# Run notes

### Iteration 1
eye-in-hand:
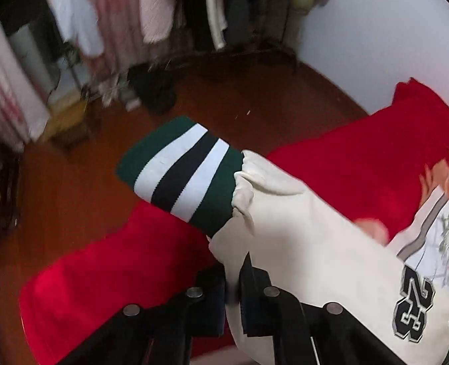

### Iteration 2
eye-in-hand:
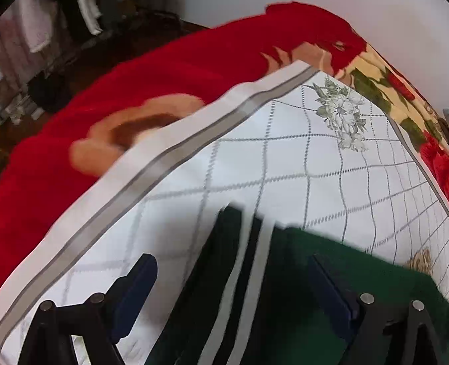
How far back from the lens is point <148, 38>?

1091 mm.

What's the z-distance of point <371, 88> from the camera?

394 mm.

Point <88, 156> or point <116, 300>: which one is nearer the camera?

Point <116, 300>.

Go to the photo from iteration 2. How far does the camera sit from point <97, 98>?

233 mm.

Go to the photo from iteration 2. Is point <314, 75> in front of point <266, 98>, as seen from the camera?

No.

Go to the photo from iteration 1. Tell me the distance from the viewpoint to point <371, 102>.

937 mm.

